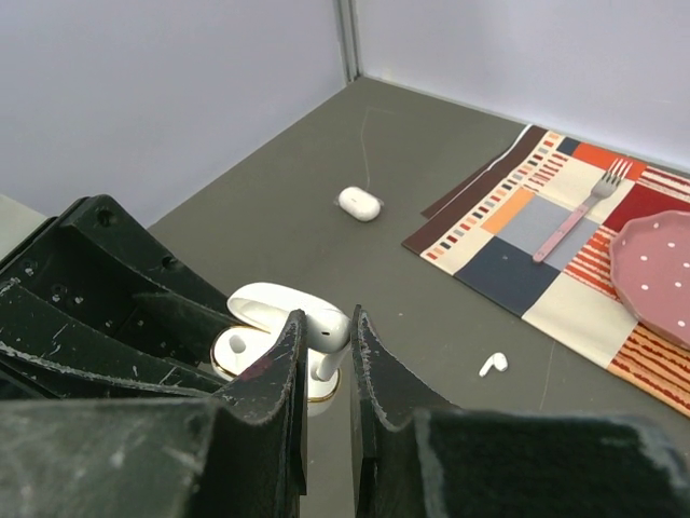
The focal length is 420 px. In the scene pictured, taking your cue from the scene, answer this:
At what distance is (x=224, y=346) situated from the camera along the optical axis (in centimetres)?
16.8

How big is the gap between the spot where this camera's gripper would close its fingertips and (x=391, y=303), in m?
0.358

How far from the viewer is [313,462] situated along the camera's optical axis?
0.075 metres

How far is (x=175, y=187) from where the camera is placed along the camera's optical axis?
28.06 inches

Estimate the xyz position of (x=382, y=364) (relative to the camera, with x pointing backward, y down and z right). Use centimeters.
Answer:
(-9.6, 2.3, 0.8)

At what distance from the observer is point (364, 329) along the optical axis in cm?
12.3

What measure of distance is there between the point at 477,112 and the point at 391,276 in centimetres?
38.6

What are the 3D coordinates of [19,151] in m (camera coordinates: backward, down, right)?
(-0.529, -0.140, -0.412)

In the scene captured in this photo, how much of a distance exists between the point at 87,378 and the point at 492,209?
529mm

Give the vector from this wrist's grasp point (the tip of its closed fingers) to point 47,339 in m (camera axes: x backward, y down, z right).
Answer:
(-0.001, 0.007, -0.103)

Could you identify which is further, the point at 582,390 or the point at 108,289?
the point at 582,390

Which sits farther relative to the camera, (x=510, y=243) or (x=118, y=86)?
(x=118, y=86)

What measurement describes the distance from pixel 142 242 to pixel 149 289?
0.021 meters

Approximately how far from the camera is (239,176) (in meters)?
0.704

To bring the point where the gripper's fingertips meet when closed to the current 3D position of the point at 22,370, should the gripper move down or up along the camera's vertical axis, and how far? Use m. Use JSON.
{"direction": "down", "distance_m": 0.019}

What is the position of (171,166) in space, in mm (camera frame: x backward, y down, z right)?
(-691, -157, -284)

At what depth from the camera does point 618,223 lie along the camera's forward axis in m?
0.531

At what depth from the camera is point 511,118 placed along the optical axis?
2.372 ft

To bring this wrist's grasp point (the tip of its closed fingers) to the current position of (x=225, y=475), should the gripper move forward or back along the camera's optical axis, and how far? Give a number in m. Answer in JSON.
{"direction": "back", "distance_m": 0.116}

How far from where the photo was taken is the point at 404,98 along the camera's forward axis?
2.599 ft

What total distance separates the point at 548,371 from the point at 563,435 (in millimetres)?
444

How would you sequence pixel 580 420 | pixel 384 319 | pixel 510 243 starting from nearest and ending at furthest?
pixel 580 420, pixel 384 319, pixel 510 243

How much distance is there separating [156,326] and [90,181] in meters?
0.508

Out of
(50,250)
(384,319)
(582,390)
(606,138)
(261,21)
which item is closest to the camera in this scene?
(50,250)

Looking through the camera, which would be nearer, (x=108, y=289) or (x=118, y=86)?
(x=108, y=289)

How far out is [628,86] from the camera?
585 millimetres

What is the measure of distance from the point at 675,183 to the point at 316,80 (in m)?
0.630
